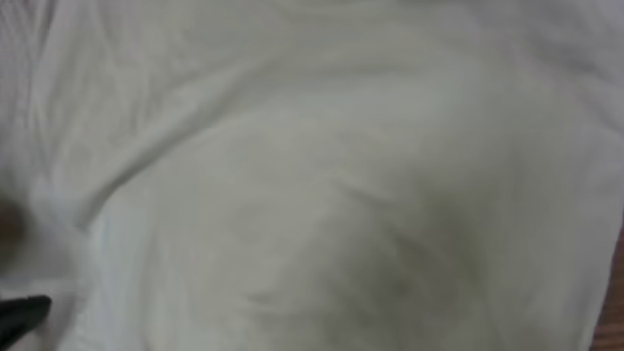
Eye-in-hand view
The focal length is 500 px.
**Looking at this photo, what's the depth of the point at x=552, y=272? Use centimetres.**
Around 23.3 centimetres.

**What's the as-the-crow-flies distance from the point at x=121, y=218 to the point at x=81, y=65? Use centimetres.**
Around 8.8 centimetres.

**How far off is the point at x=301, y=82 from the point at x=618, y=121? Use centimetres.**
Around 14.5 centimetres.

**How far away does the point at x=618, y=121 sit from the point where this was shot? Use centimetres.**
Around 22.7 centimetres.

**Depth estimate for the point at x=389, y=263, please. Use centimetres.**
Around 24.7 centimetres.

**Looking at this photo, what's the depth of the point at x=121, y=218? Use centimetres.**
Around 27.5 centimetres.

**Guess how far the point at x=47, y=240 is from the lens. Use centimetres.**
Around 28.4 centimetres.

